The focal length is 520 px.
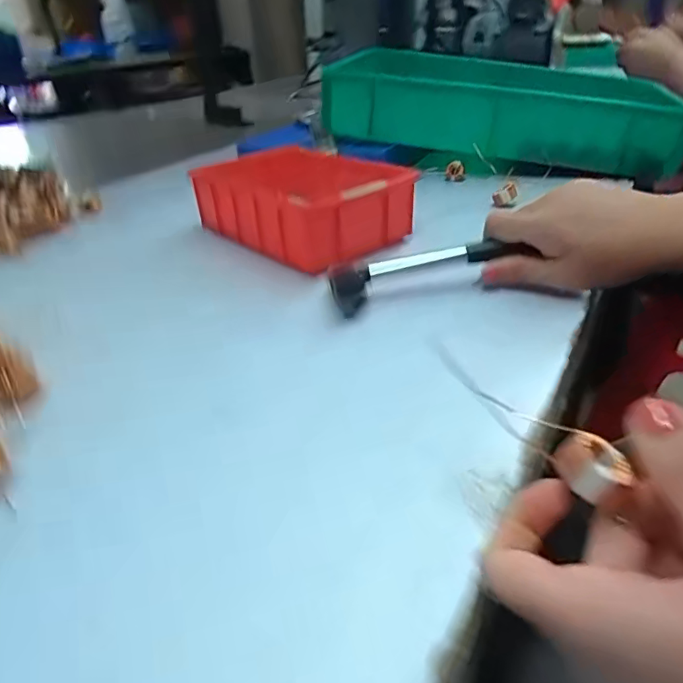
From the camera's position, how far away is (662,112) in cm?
57.3

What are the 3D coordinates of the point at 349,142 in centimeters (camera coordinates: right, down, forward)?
(1.0, -25.8, 67.2)

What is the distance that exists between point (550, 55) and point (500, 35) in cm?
11.8

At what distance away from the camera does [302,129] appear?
2.457ft

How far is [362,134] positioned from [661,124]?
34.4cm

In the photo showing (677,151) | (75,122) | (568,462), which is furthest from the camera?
(75,122)

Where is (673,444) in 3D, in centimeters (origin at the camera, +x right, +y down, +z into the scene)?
(9.7, 3.0, 15.1)

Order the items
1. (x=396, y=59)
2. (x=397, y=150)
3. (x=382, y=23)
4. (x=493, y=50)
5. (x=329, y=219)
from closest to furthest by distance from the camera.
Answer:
(x=329, y=219)
(x=397, y=150)
(x=396, y=59)
(x=493, y=50)
(x=382, y=23)

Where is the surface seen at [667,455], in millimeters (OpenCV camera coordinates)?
(94, 33, 149)

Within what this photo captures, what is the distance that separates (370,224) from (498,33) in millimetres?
763

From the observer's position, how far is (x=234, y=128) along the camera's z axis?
1123 millimetres

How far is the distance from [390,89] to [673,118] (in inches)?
12.50

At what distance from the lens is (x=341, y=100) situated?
0.625 metres

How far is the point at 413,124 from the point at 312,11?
0.895 meters

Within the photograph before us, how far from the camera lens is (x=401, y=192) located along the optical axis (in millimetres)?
442

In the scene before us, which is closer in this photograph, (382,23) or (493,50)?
(493,50)

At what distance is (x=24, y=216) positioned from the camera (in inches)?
20.82

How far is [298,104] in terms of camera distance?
145.5 cm

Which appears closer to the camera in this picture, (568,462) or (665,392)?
(568,462)

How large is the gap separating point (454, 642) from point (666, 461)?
0.092m

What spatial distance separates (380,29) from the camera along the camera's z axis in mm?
1810

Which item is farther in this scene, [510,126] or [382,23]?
[382,23]

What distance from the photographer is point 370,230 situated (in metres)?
0.441
